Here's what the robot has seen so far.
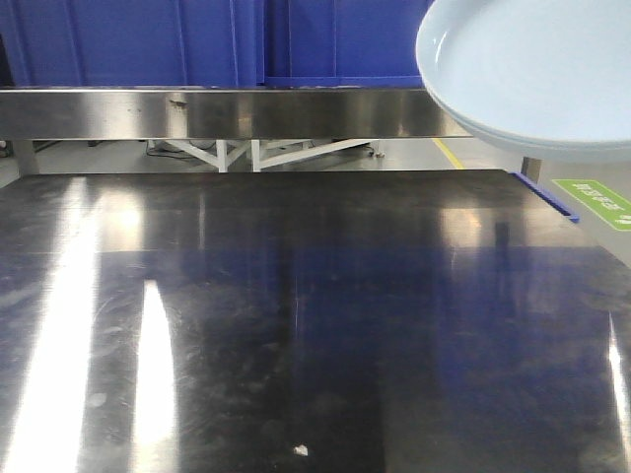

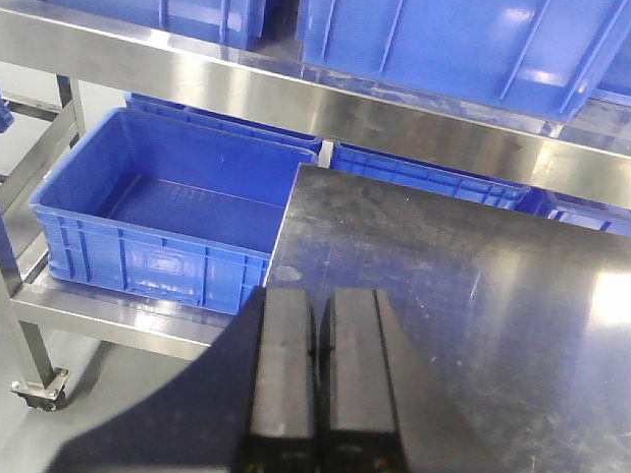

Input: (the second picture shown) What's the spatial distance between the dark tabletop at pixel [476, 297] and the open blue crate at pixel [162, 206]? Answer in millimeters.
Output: 648 millimeters
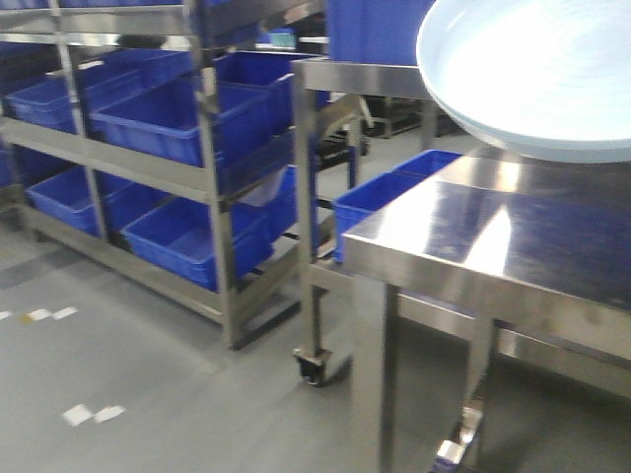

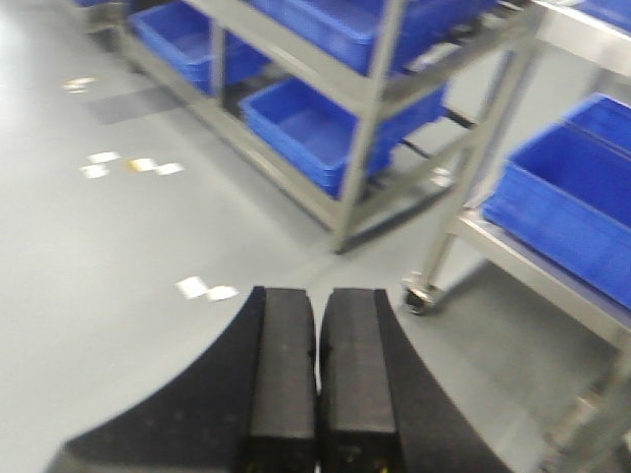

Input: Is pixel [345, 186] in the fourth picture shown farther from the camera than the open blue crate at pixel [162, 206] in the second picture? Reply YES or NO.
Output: YES
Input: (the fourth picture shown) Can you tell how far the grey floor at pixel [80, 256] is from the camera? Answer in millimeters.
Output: 1364 millimeters
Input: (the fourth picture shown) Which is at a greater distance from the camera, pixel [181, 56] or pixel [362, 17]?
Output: Pixel [181, 56]
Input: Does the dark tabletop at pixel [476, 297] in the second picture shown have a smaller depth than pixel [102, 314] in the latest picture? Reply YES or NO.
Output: YES
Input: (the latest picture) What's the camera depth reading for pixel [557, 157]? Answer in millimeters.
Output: 1259 millimeters
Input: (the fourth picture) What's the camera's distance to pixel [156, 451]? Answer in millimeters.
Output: 65 millimeters
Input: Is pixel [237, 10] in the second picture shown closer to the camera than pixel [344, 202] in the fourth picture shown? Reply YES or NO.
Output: YES
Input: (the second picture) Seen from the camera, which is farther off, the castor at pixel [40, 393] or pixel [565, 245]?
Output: The castor at pixel [40, 393]
